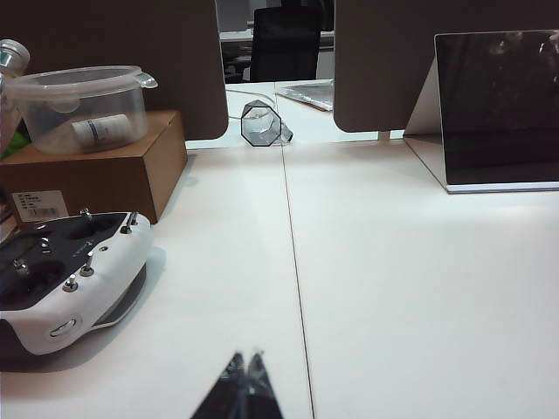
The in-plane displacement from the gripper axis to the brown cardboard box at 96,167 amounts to 0.21 m to the left and 0.10 m down.
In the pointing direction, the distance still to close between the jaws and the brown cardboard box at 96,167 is 0.36 m.
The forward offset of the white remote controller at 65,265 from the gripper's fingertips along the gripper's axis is 0.20 m.
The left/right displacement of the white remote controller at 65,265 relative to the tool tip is 0.17 m to the left.
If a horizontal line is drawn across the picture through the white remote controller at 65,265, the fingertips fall below it.
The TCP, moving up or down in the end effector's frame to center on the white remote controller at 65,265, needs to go 0.12 m down.
